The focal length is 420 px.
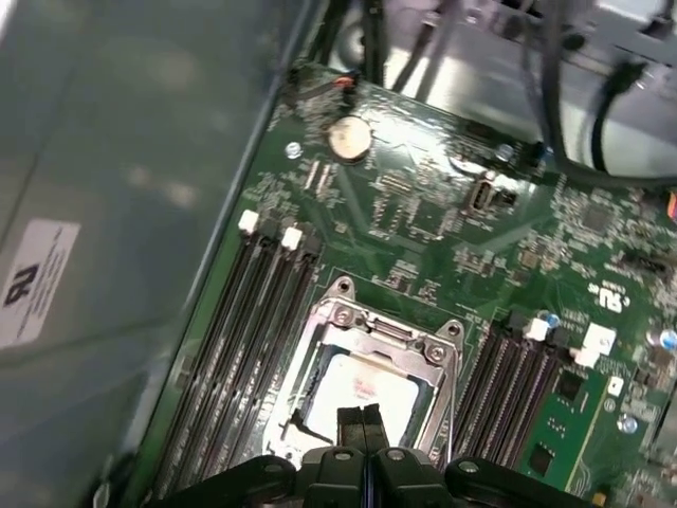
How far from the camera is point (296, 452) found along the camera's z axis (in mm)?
191

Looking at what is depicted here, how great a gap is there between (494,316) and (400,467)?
116mm

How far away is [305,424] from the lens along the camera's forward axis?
193mm

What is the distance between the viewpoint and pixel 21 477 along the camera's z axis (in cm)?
11.9

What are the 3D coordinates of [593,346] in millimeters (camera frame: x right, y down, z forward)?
(122, 42, 198)

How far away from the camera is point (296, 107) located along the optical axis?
0.664 feet

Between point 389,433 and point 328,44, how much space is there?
0.639 ft

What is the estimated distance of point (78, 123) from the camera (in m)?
0.09

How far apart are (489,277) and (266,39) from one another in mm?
144

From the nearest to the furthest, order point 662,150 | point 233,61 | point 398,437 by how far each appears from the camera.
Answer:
point 233,61, point 398,437, point 662,150

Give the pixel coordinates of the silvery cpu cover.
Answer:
(383, 332)

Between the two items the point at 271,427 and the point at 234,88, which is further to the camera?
the point at 271,427

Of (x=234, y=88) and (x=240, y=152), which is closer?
(x=234, y=88)

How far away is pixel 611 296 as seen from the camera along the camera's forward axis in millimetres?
198

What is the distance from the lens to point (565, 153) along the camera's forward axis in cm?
17.7

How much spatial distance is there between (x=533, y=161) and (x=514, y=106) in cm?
3.8

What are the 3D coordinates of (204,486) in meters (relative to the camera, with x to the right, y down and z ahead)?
(-0.030, 0.051, 0.094)

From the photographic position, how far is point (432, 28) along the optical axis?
21.6 centimetres
